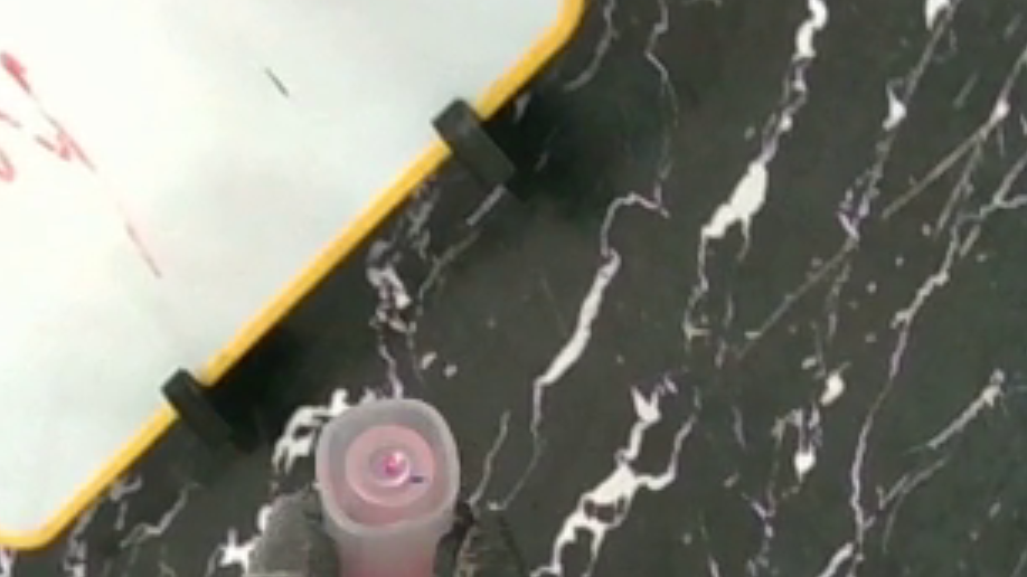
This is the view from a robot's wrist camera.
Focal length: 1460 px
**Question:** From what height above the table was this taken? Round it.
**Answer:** 38 cm.

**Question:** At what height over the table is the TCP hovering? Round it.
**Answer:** 27 cm.

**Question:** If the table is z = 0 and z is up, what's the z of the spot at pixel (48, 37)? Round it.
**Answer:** 12 cm.

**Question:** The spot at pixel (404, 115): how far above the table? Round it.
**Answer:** 5 cm.

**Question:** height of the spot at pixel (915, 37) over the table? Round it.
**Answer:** 0 cm.

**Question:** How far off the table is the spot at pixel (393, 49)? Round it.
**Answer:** 6 cm.

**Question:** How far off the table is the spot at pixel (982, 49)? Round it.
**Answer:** 0 cm.

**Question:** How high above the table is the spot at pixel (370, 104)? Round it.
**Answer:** 5 cm.

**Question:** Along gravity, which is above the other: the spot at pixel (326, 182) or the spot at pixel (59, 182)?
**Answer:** The spot at pixel (59, 182).

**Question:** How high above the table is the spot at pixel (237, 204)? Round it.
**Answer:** 6 cm.

